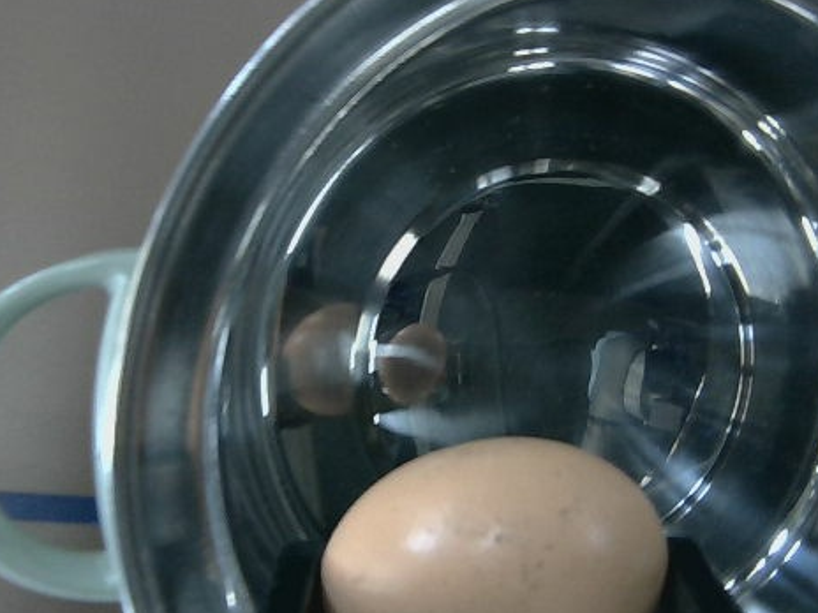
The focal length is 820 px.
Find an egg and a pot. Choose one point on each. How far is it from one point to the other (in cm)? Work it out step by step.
Egg: at (494, 571), depth ≈ 13.5 cm
Pot: at (626, 131), depth ≈ 25.7 cm
Gap across the image ≈ 10.9 cm
Depth gap = 25.7 - 13.5 = 12.2 cm
Straight-line distance = sqrt(gap across the image^2 + depth gap^2) = sqrt(10.9^2 + 12.2^2) = 16.4 cm
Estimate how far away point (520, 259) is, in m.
0.268
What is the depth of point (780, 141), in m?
0.250
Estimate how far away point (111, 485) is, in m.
0.159
